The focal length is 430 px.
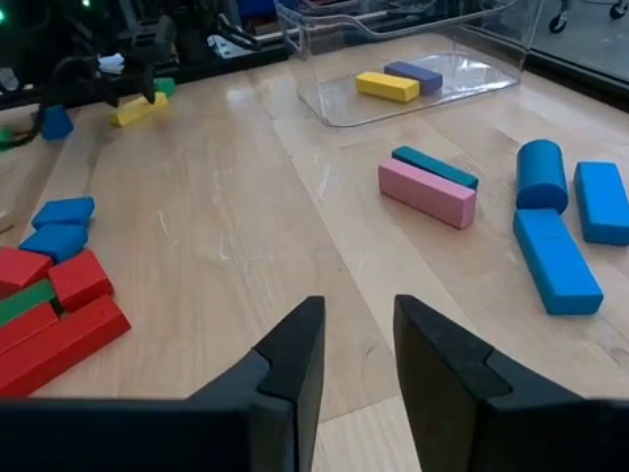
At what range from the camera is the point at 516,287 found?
23.8 centimetres

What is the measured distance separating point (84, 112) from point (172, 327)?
17.99 inches

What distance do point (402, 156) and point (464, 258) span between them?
3.90 inches

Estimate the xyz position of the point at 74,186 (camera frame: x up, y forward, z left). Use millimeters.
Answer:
(47, 408, 230)

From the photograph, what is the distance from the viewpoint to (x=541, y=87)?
0.448 meters

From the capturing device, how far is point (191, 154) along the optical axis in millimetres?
432

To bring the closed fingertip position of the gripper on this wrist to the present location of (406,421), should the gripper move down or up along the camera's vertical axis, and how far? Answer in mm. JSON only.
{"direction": "down", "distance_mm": 63}

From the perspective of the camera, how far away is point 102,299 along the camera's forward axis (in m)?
0.256

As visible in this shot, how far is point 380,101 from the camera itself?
46.5 cm

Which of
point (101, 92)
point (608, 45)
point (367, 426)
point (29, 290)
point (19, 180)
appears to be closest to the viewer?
point (367, 426)

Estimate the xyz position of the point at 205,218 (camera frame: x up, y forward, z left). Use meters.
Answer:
(0.014, 0.336, 0.086)

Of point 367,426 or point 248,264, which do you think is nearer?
point 367,426

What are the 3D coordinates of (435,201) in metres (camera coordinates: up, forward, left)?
(0.024, 0.289, -0.083)

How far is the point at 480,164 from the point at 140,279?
27.3cm

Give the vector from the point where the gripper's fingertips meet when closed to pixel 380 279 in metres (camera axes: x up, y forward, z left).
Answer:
(-0.008, 0.149, -0.028)

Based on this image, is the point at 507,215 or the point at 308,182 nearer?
the point at 507,215

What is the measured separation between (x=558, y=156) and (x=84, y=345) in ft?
1.063

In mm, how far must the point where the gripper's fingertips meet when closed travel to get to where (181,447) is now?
76

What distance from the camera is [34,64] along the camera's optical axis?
0.430 meters

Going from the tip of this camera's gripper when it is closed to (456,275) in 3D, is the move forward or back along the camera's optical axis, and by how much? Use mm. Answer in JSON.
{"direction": "forward", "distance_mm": 143}

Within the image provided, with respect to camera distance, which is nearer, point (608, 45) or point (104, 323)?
point (104, 323)

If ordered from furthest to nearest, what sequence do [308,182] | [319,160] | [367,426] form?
[319,160], [308,182], [367,426]

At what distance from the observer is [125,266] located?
302mm

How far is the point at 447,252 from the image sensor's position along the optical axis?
0.269m

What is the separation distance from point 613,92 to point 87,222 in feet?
1.570

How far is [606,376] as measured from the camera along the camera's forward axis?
0.623 ft

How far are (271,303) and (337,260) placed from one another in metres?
0.052
